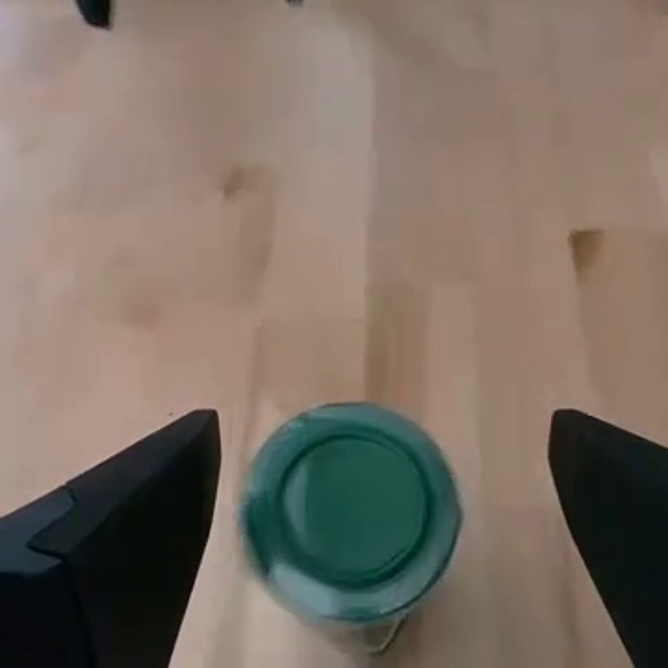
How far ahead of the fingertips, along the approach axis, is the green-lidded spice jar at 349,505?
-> 0.5 cm
